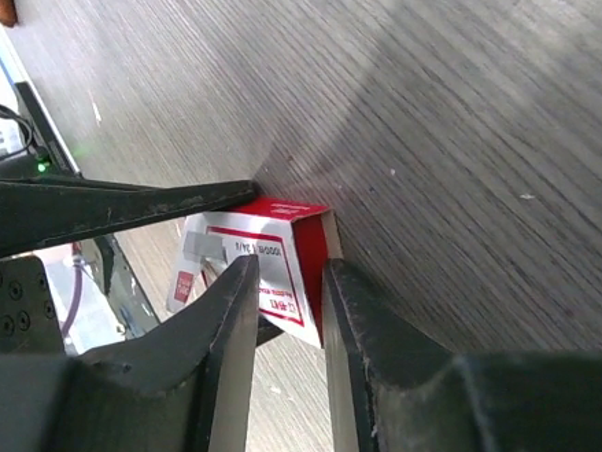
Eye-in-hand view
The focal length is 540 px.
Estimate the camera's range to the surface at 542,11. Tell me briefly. Approximately 0.08 m.
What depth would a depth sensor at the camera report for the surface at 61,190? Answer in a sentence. The camera is 0.14 m from the surface at 61,190.
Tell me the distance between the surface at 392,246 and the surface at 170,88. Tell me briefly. ~0.12 m
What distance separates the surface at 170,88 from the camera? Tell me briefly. Roughly 0.21 m.
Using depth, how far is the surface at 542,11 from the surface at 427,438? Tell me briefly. Close to 0.06 m.
